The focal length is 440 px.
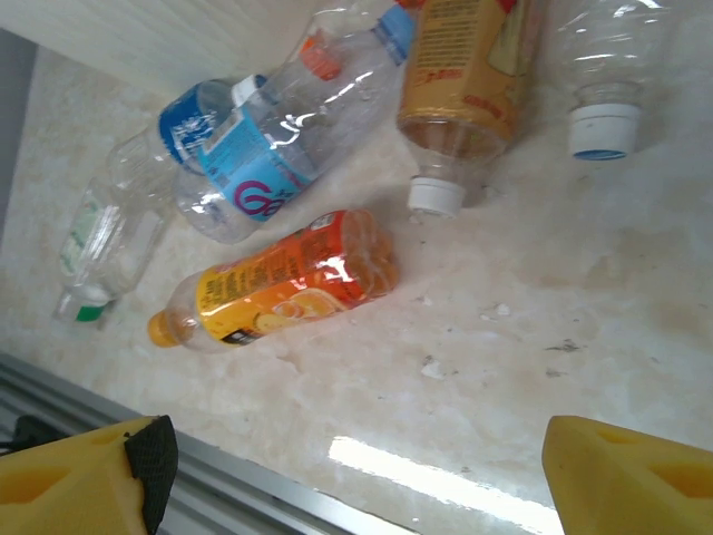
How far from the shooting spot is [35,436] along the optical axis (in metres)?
0.479

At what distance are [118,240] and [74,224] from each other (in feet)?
0.140

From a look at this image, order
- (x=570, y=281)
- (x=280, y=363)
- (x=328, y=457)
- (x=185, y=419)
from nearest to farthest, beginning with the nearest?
(x=570, y=281) < (x=328, y=457) < (x=280, y=363) < (x=185, y=419)

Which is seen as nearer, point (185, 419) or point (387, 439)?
point (387, 439)

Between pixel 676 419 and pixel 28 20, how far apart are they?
427 millimetres

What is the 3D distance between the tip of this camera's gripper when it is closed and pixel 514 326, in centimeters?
18.3

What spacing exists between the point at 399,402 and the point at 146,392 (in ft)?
0.854

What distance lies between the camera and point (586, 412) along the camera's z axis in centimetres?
22.9

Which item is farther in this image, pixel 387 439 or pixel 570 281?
pixel 387 439

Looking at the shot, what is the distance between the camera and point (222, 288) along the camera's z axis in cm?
29.0

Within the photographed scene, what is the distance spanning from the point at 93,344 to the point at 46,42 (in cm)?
29.5

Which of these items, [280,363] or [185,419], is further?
[185,419]

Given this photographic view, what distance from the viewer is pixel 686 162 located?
22.0 centimetres

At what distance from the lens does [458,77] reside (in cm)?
21.9

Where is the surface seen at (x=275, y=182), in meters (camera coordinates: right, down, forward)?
(-0.053, -0.059, 0.289)

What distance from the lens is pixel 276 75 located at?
31.7 centimetres

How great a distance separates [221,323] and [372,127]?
0.174 meters

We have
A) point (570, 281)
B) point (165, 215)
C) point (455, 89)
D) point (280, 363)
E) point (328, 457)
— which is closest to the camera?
point (455, 89)

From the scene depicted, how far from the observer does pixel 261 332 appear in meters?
0.295

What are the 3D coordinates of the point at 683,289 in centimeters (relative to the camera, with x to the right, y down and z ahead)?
(16.2, 0.8, 21.4)

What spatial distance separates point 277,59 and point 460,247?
0.730 feet

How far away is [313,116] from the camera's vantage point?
304mm

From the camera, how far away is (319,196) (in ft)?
1.096

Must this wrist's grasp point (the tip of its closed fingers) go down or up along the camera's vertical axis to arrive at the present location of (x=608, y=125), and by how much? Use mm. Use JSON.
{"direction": "up", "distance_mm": 105}

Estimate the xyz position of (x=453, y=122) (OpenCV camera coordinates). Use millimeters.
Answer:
(50, -77, 224)

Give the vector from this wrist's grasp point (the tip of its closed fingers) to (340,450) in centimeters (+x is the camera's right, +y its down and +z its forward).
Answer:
(-1.2, 8.7, 20.6)

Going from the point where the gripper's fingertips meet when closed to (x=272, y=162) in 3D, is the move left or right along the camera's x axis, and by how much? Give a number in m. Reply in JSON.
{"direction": "left", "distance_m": 0.055}
